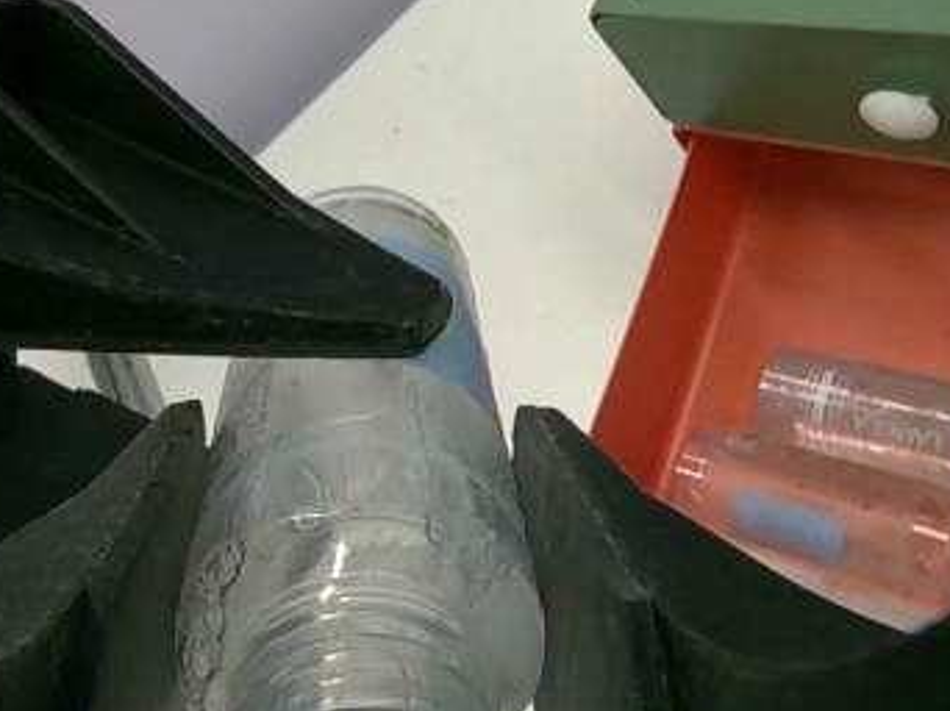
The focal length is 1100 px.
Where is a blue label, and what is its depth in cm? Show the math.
Pixel: (762, 517)
Edge pixels: (732, 509), (846, 545)
Size in pixels = sqrt((846 - 732)^2 + (545 - 509)^2) = 120 px
True size ≈ 3.7 cm
Depth = focal length * true size / size in pixels = 1100 * 3.7 / 120 = 33.9 cm
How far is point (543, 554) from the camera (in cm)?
12.0
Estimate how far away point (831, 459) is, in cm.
37.0
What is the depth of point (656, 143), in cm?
58.3
